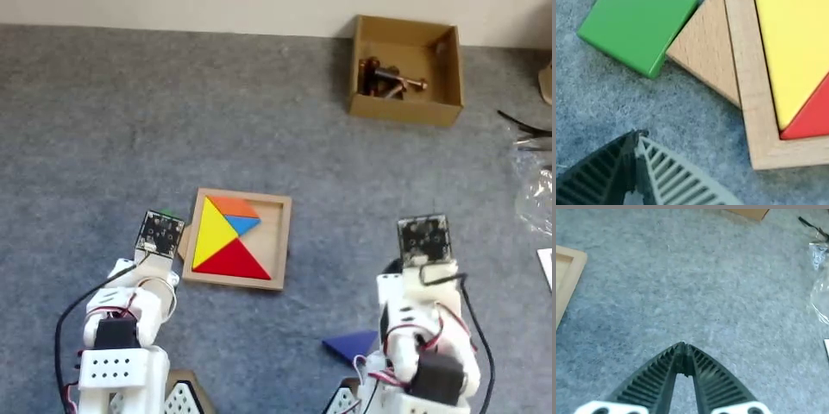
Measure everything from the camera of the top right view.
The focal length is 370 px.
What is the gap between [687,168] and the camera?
107 millimetres

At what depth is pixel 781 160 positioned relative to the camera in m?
0.129

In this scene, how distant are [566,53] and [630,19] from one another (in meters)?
0.036

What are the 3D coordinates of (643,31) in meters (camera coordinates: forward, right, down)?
(0.141, -0.019, -0.027)

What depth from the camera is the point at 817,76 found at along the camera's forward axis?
0.426 feet

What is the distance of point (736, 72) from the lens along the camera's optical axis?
136 mm

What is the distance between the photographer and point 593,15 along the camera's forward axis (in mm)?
144

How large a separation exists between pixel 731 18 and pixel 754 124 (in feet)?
0.130

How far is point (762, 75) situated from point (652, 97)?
0.044 metres

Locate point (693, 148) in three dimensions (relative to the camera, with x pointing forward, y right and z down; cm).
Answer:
(14.4, 0.0, 1.8)

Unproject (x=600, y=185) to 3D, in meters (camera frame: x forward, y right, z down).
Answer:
(0.103, -0.026, 0.023)

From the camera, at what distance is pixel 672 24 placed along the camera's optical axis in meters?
0.140

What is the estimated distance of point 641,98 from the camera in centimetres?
15.0

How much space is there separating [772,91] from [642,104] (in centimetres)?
5.1

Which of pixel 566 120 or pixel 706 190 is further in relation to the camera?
pixel 566 120

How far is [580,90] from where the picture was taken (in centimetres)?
15.3

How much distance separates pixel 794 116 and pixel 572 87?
0.089 meters

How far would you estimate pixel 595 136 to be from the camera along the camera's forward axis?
0.492ft

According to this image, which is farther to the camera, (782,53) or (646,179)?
(782,53)

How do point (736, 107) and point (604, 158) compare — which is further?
point (736, 107)

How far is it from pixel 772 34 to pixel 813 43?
1.3 cm
